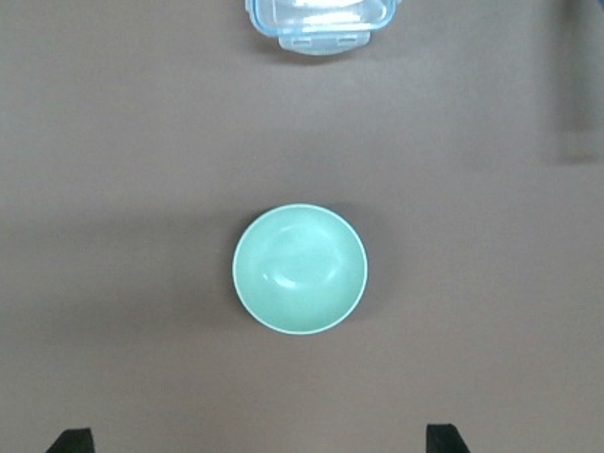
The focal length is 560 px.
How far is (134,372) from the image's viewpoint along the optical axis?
2.039 feet

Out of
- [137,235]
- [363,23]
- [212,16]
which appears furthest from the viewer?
[137,235]

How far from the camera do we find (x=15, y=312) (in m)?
0.61

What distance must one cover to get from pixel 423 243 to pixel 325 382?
0.616ft

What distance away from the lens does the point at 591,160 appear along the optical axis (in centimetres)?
57.7

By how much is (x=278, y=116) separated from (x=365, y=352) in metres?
0.27

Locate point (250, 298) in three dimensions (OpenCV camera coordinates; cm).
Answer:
(-5.4, 7.5, 58.3)

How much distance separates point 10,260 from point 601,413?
0.67 meters

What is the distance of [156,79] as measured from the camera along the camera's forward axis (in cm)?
56.6

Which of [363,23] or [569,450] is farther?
[569,450]

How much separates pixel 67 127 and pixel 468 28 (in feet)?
1.37

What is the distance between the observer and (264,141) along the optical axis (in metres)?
0.58

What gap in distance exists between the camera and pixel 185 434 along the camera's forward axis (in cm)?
63.4

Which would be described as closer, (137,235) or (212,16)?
(212,16)

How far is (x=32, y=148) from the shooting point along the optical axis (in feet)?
1.90

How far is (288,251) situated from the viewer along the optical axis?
0.59 m

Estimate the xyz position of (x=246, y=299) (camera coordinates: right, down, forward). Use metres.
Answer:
(-0.058, 0.076, 0.579)

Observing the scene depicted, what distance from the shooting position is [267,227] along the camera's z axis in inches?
22.92

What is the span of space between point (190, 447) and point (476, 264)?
38.0 centimetres

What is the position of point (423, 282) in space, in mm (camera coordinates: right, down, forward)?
(130, 60, 602)

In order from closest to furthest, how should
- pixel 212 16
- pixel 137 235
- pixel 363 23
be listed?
pixel 363 23 → pixel 212 16 → pixel 137 235

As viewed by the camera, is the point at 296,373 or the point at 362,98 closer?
the point at 362,98

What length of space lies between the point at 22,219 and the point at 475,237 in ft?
1.57
